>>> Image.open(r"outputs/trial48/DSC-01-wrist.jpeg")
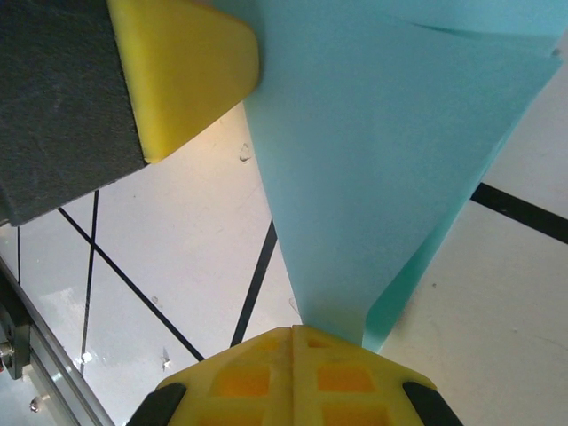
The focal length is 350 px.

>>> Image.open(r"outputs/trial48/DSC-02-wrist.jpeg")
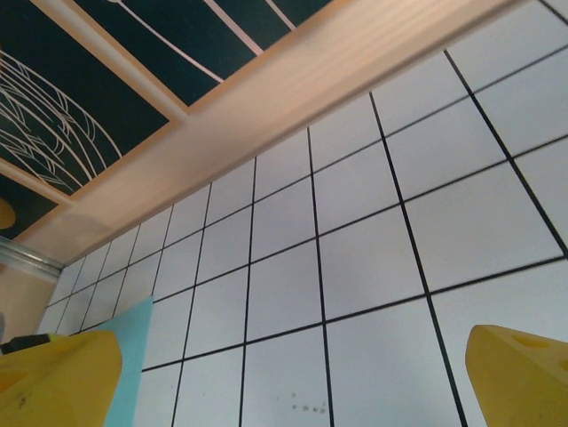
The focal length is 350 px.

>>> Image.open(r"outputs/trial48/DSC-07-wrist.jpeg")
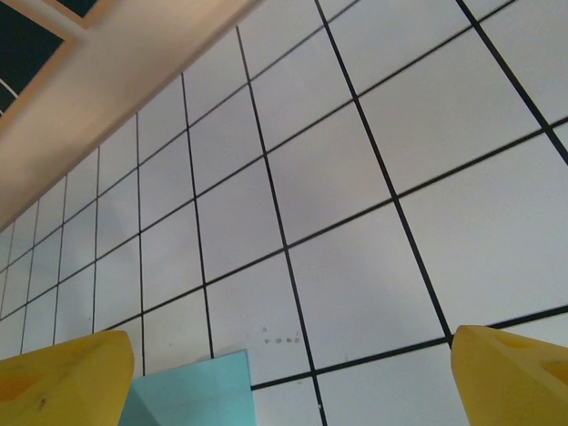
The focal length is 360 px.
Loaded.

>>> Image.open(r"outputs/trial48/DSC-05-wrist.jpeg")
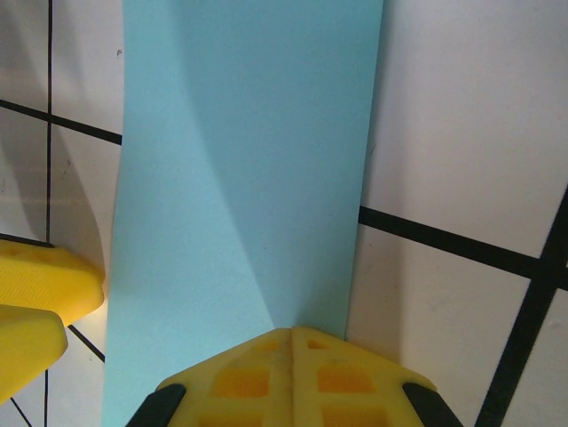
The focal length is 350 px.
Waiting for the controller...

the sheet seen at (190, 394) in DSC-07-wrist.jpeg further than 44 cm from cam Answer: No.
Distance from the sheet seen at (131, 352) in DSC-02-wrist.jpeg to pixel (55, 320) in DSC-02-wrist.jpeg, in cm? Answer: 33
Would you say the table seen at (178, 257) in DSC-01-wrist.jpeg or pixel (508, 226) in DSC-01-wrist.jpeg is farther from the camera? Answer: table seen at (178, 257) in DSC-01-wrist.jpeg
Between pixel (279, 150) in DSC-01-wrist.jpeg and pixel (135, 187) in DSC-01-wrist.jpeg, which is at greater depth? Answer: pixel (135, 187) in DSC-01-wrist.jpeg
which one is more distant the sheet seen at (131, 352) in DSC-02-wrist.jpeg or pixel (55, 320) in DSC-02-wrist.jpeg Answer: pixel (55, 320) in DSC-02-wrist.jpeg
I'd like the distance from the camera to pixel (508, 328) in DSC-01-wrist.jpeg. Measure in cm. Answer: 7
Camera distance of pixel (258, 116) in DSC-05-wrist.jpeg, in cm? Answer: 9
